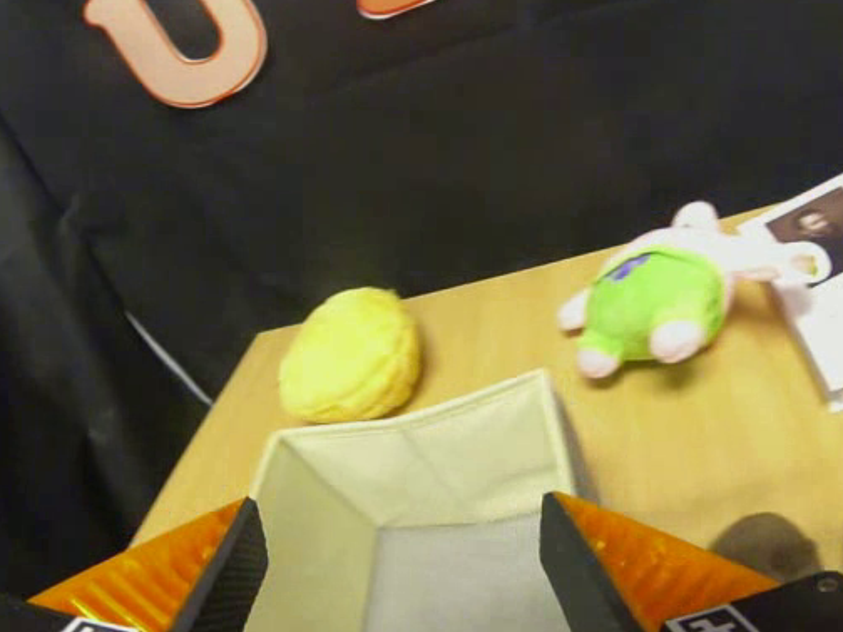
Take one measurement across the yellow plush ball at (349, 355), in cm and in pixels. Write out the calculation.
Actual span ≈ 13.6 cm
Edge pixels: (286, 355), (420, 355)
Span in pixels = 420 - 286 = 134 px
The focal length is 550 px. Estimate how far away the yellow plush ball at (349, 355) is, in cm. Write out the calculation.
Depth = focal length × actual span / span in pixels = 550 × 13.6 / 134 = 55.8 cm
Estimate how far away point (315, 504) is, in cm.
34.5
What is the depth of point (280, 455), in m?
0.329
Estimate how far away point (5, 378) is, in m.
0.800
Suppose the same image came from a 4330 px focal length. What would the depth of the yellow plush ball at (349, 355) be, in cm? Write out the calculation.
Depth = focal length × actual span / span in pixels = 4330 × 13.6 / 134 = 439.5 cm
